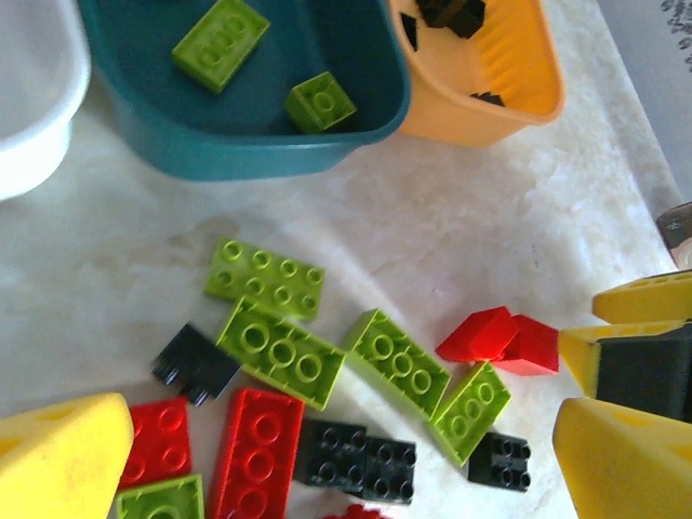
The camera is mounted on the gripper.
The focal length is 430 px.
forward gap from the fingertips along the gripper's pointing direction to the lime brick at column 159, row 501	4.2 centimetres
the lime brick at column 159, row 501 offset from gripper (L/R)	left by 7.5 centimetres
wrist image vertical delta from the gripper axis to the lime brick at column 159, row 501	down by 9.1 centimetres
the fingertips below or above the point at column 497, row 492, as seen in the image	above
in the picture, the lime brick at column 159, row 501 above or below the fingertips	below
